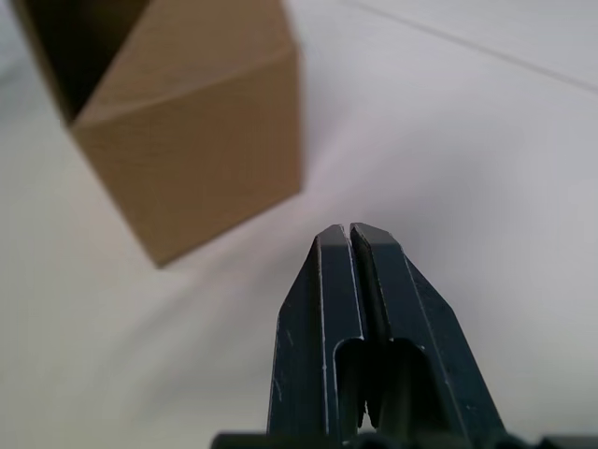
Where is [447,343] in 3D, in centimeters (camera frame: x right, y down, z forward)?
(2.5, 2.0, 6.0)

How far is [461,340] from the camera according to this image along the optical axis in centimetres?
6.2

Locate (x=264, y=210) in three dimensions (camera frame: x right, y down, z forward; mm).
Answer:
(-14, -5, 152)

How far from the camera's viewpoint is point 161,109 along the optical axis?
0.098 m

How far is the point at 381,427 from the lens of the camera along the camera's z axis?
6.4 cm

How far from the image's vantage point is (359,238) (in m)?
0.082

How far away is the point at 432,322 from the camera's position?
63 mm

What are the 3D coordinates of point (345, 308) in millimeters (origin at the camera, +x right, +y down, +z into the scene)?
(8, 15, 64)

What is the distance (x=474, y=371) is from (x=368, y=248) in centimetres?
2.9

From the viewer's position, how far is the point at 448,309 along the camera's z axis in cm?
6.7

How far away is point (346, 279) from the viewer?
0.070 m

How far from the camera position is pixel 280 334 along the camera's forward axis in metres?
0.064

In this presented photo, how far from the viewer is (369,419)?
0.069 meters
